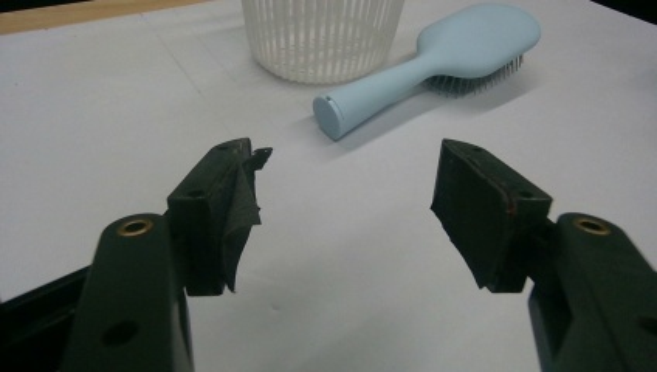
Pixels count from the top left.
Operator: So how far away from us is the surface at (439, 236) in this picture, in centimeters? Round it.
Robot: 19
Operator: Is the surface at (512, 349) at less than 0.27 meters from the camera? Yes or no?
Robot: yes
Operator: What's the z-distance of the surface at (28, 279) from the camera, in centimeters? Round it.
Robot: 15
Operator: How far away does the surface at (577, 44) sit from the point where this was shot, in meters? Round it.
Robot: 0.36
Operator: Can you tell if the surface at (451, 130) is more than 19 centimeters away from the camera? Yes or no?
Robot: yes
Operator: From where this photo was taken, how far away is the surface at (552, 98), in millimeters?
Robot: 290
